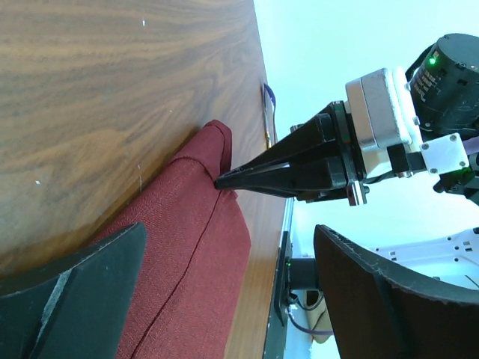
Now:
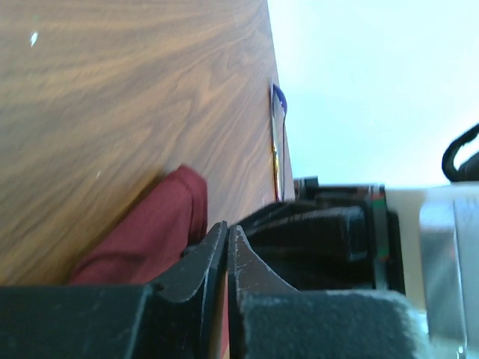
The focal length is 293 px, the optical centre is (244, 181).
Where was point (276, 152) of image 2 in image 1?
[269, 138]
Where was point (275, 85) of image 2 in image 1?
[265, 84]
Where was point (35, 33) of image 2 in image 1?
[144, 20]
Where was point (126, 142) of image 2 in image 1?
[182, 96]
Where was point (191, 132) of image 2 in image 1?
[214, 102]
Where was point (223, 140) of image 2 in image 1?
[233, 116]
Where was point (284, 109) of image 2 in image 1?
[274, 104]
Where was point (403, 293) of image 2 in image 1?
[366, 174]
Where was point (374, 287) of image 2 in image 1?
[348, 171]
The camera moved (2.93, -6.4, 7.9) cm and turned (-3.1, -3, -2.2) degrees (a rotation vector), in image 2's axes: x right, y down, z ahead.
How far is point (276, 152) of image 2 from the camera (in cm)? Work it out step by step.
Same point in image 1: (269, 138)
Lens distortion: small
With the camera's turn undone = (269, 138) rotated by (3.1, 3, 2.2) degrees = (287, 123)
Parallax in y = 123 - 152 = -29 px
Pixels from centre = 123 - 181 = -58 px
Depth = (focal length × move down - pixels from centre × move ahead) / parallax = (293 × (-6.4) - (-58) × 7.9) / (-29) = (-1875.2 - (-458.2)) / (-29) = -1417 / (-29) = 48.9 cm
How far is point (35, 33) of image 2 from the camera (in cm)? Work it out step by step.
Same point in image 1: (144, 20)
Lens distortion: small
With the camera's turn undone = (144, 20) rotated by (3.1, 3, 2.2) degrees = (165, -2)
Parallax in x = 165 - 35 = 130 px
Pixels from centre = 165 - 244 = -79 px
Depth = (focal length × move right - pixels from centre × move ahead) / parallax = (293 × 2.93 - (-79) × 7.9) / 130 = (858.49 - (-624.1)) / 130 = 1482.59 / 130 = 11.4 cm
